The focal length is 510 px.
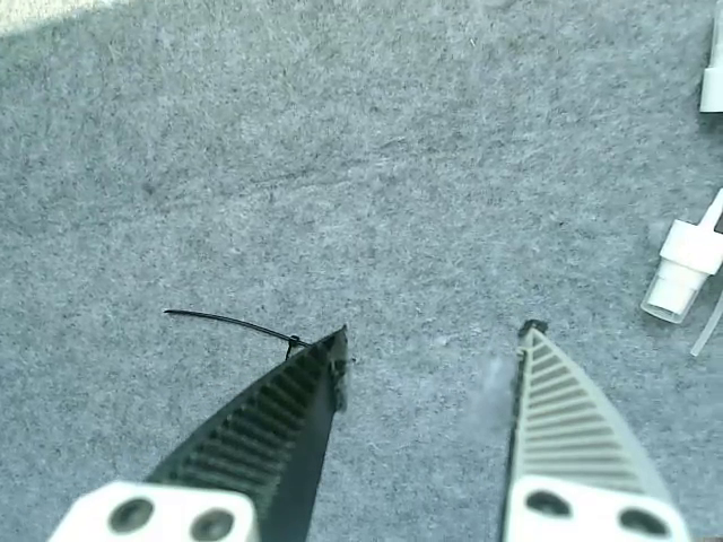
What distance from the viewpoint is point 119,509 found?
0.074 metres

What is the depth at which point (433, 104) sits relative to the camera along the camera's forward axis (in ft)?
0.757

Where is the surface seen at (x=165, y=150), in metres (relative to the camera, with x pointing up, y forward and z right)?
(0.062, 0.262, -0.100)

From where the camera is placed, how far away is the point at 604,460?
83 millimetres

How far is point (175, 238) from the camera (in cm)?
27.2

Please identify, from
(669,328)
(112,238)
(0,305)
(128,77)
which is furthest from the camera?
(0,305)

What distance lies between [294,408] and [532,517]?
0.052m

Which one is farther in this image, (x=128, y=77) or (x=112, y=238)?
(x=112, y=238)

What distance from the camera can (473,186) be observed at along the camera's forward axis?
235 millimetres

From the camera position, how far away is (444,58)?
22.6 cm

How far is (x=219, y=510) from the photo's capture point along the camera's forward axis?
7.5 cm

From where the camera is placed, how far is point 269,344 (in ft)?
0.903

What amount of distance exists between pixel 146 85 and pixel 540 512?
0.260 m

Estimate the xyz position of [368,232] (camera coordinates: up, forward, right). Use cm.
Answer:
(1.9, 25.0, 0.4)

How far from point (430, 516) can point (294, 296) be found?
5.56 inches

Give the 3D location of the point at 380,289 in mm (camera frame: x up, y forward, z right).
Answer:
(-9, 255, 10)

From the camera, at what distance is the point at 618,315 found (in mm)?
235

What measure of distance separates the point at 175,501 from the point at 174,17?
23.9 cm

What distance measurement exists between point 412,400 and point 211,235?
0.136 m

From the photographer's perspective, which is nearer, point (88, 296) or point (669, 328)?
point (669, 328)

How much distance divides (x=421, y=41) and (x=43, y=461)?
33.6 centimetres

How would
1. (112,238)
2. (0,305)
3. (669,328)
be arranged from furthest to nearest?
(0,305)
(112,238)
(669,328)

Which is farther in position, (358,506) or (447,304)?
(358,506)
